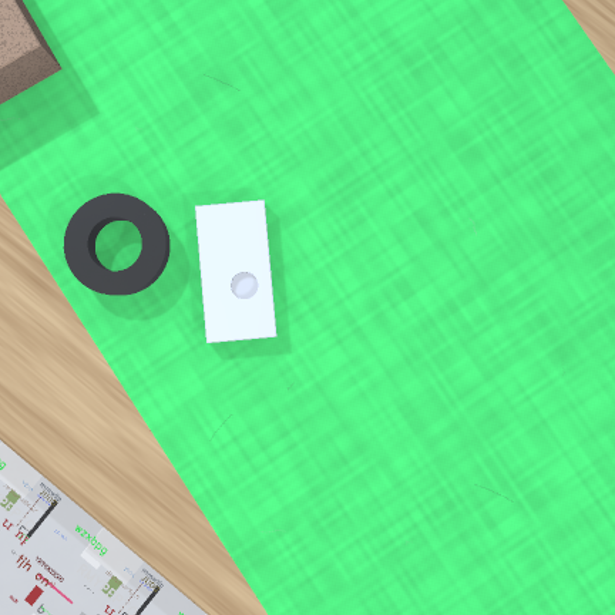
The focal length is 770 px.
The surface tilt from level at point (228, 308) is 0 degrees.
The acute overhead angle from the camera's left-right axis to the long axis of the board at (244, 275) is 85 degrees.
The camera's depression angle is 87 degrees.
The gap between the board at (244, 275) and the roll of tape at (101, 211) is 0.7 in.
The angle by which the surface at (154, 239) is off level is 0 degrees.
